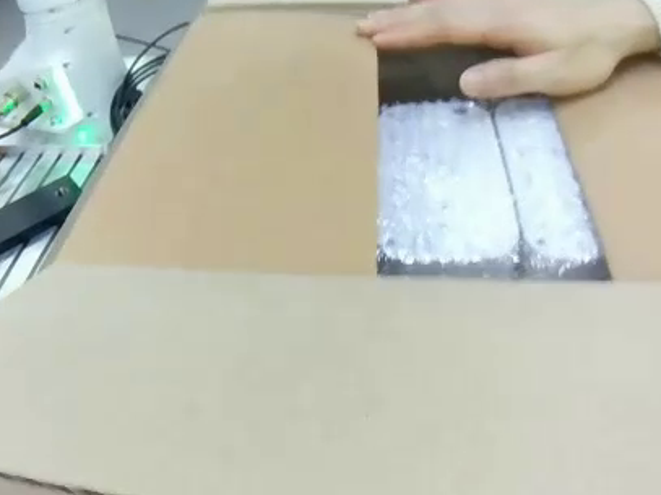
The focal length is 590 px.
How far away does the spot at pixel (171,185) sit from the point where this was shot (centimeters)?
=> 24.1 cm.
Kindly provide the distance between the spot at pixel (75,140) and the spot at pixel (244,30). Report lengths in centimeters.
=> 43.1 cm.
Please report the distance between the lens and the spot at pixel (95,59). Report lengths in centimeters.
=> 68.1 cm.
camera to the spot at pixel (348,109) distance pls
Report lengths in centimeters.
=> 27.9 cm.
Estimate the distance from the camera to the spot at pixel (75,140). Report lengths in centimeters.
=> 69.2 cm.
